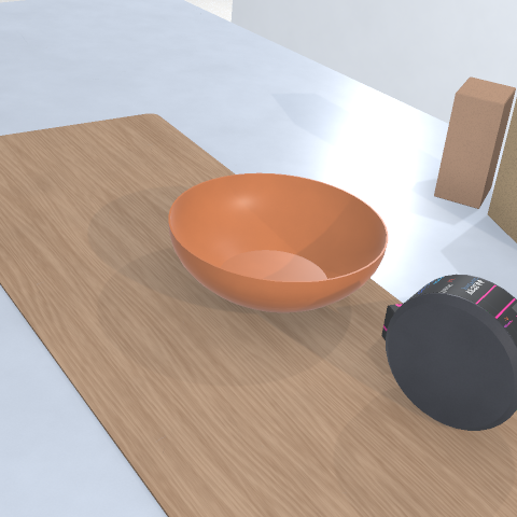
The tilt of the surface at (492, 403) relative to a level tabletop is 90°.
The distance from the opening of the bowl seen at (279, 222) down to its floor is 4.6cm.
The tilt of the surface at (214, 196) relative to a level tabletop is 72°.
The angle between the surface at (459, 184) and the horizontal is 90°.
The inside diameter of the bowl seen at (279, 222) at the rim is 14.5cm.
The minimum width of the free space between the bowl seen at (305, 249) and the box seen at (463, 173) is 14.2cm.
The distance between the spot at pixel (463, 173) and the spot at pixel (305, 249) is 18.1cm.
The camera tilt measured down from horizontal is 31°.
